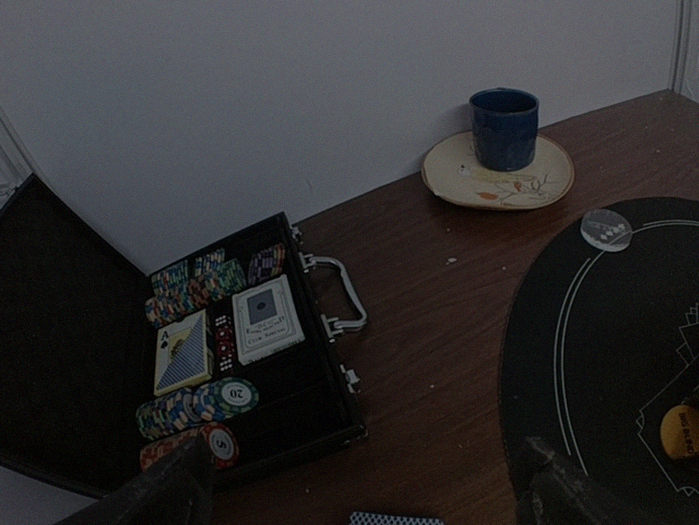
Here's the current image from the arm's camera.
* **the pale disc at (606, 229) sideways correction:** 26.4 centimetres right
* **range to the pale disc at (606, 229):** 33.6 centimetres
